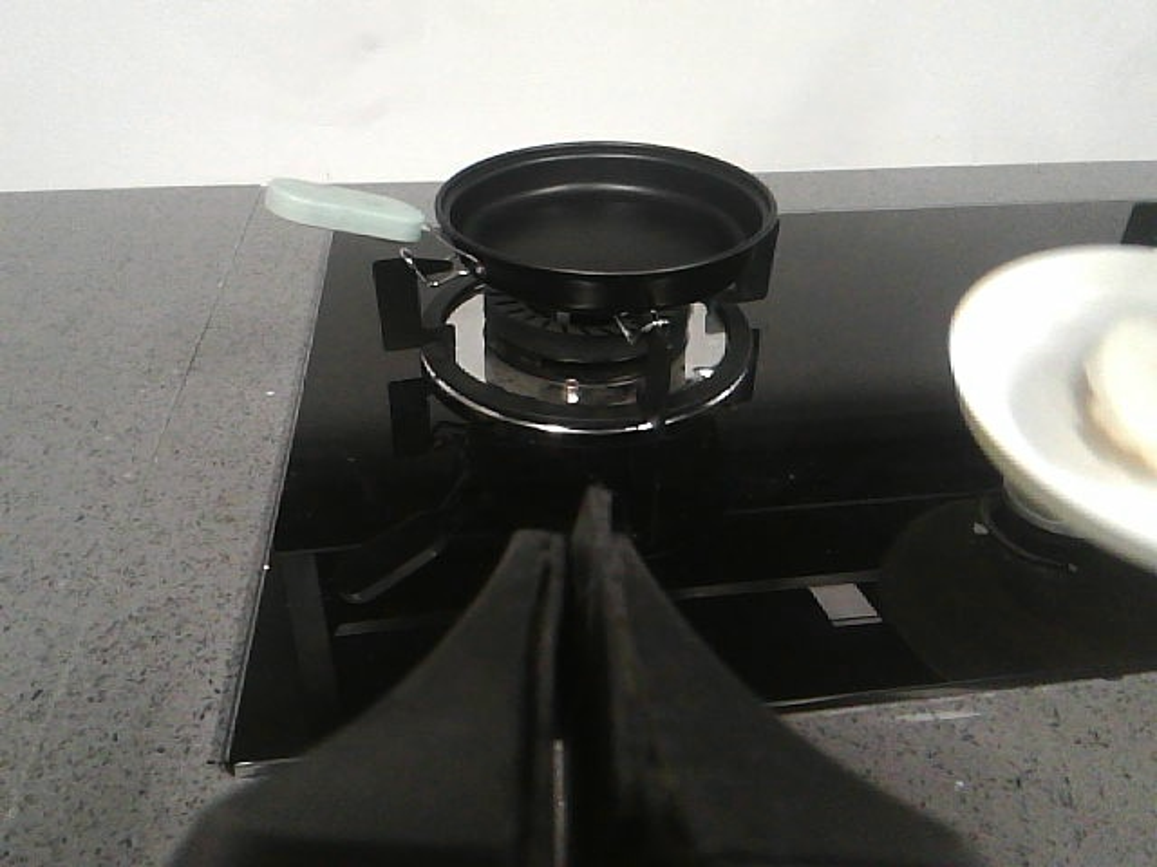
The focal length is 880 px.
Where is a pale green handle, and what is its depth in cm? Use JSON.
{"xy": [322, 206], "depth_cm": 29.0}
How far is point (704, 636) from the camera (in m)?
0.32
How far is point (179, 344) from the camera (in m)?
0.48
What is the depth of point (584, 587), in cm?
10.7
